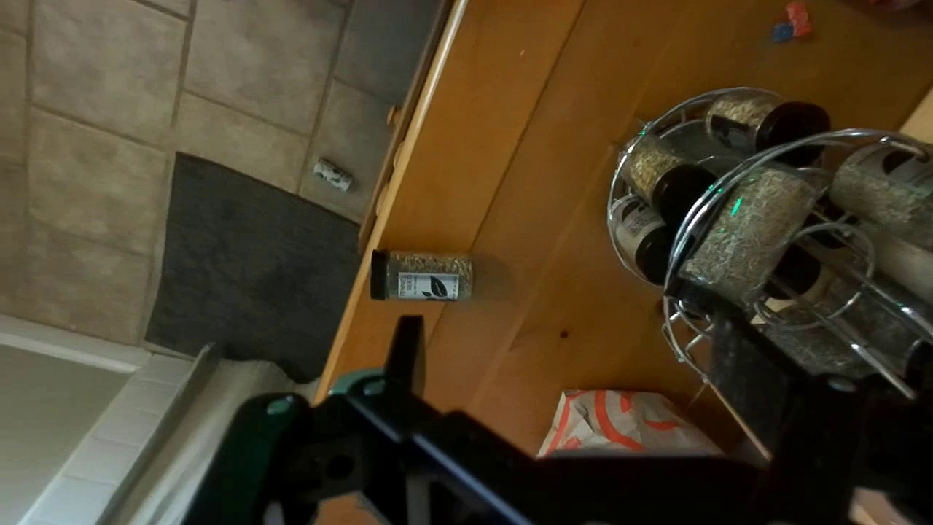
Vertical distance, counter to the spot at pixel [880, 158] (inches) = 6.6
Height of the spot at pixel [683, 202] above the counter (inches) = 4.5
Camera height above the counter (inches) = 17.4
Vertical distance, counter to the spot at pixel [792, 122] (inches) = 3.8
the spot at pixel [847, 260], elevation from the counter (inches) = 5.9
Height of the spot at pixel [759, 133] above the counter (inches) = 3.5
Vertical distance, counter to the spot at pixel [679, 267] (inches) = 6.9
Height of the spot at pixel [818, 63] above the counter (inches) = 0.0
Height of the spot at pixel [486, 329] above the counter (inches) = 0.0
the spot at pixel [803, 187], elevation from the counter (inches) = 7.2
